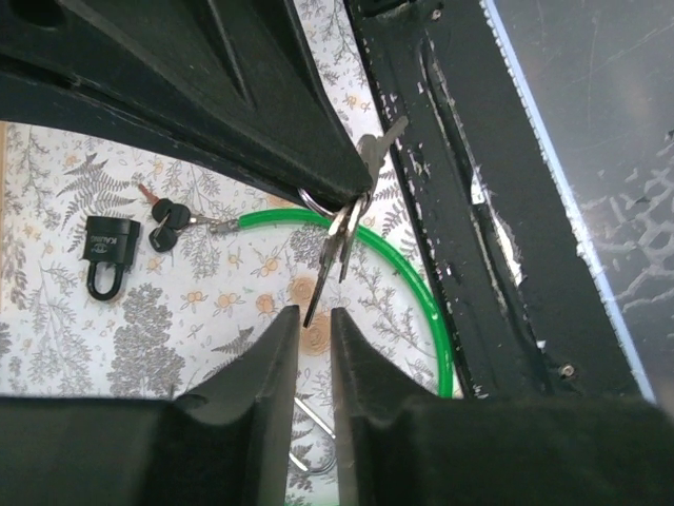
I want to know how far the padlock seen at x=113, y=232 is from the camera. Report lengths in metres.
0.469

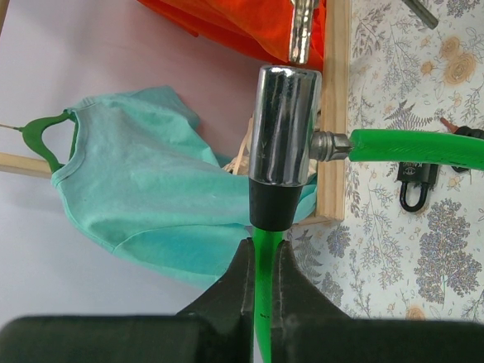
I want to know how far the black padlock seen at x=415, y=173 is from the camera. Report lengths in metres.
0.470

